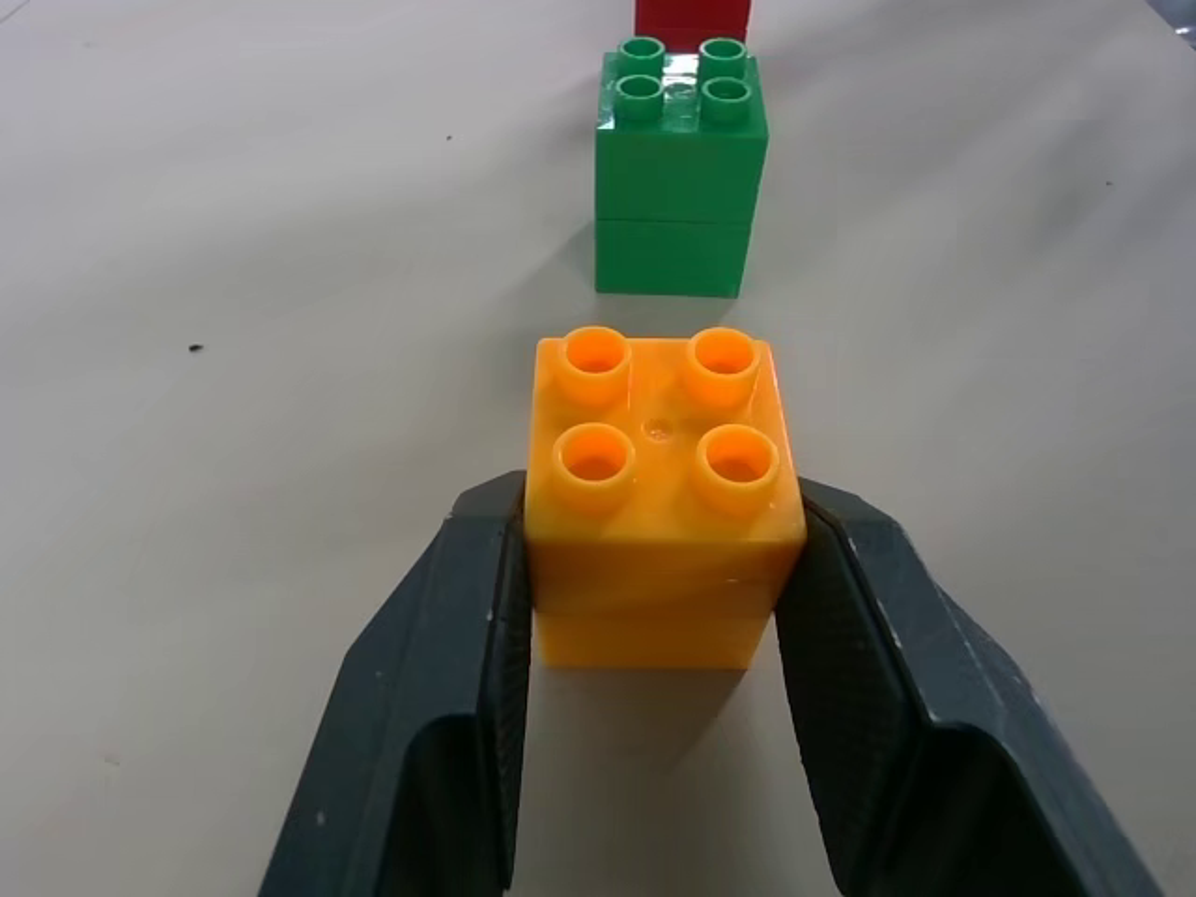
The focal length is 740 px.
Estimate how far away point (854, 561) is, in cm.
7.3
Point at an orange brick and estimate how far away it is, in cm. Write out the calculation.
Pixel: (658, 505)
Edges: (526, 498), (800, 498)
Size in the image = 800 - 526 = 274 px
Physical size ≈ 3.1 cm
Distance from the camera = focal length · physical size / size in the image = 740 · 3.1 / 274 = 8.4 cm
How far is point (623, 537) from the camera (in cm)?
8.0
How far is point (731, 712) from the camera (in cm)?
9.2
